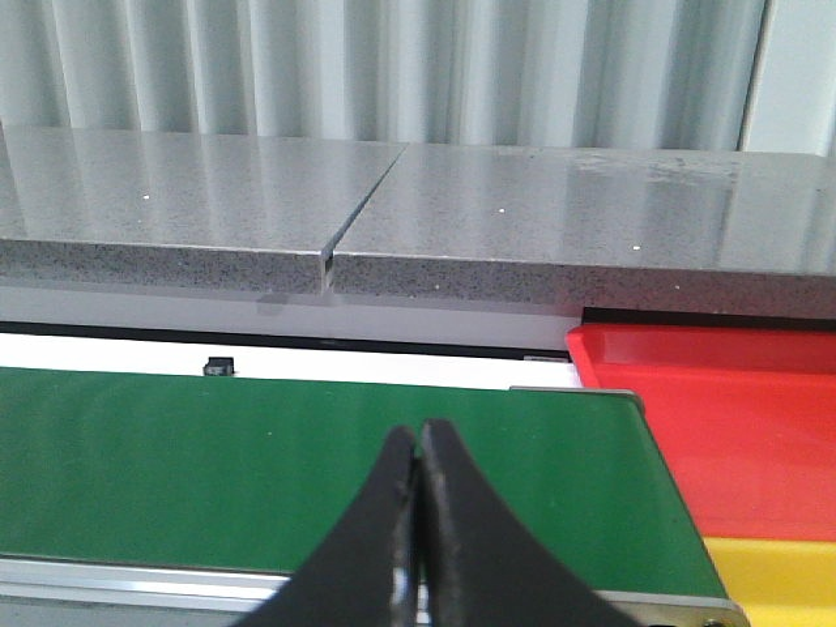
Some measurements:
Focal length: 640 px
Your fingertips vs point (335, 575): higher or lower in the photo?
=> The fingertips are higher in the photo.
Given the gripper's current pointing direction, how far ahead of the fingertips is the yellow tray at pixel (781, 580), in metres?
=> About 0.157 m along the axis.
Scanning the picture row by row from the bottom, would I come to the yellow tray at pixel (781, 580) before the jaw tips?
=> Yes.
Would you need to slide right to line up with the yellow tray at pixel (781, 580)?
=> Yes
